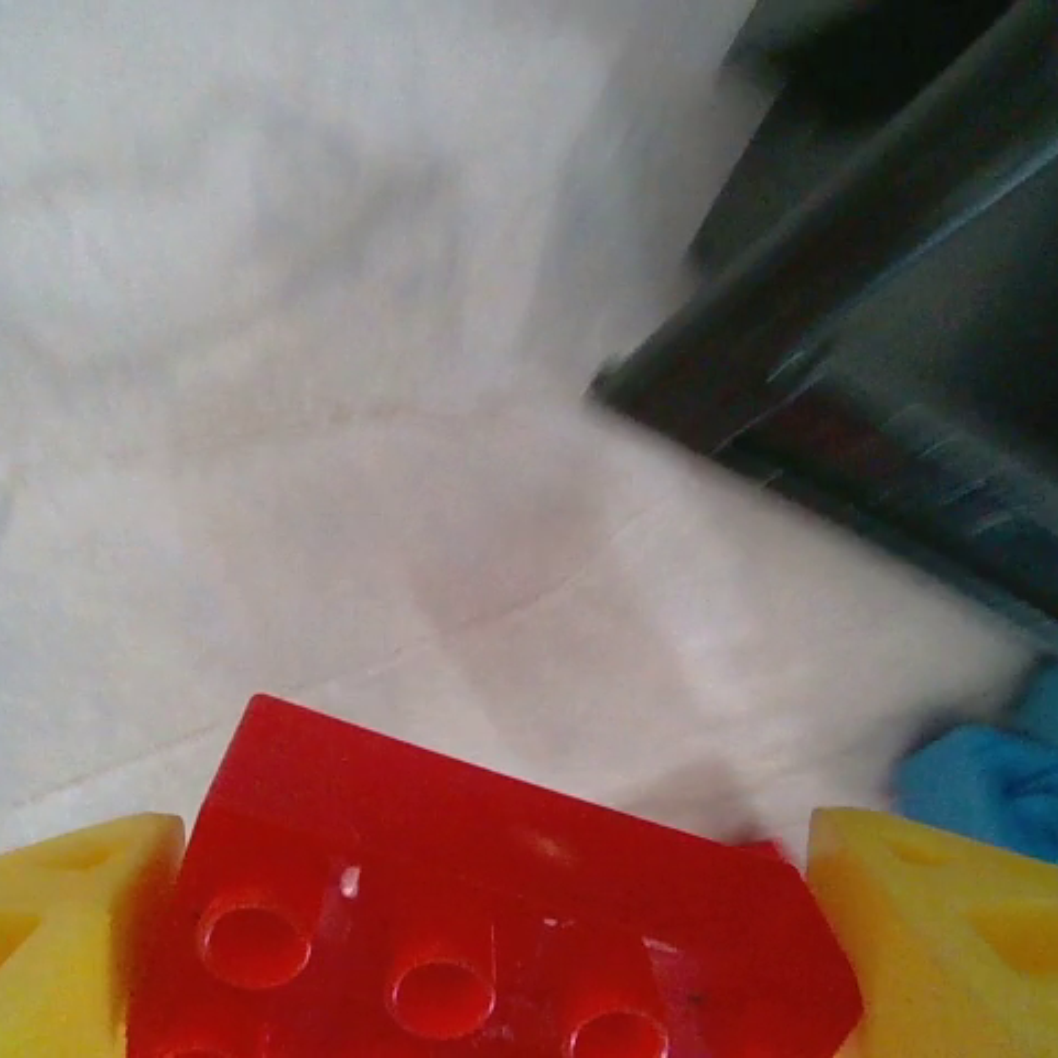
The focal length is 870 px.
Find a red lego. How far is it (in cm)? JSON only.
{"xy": [384, 898], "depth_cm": 7.0}
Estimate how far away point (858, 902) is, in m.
0.079
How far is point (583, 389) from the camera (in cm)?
13.9
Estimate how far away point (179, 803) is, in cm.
15.3
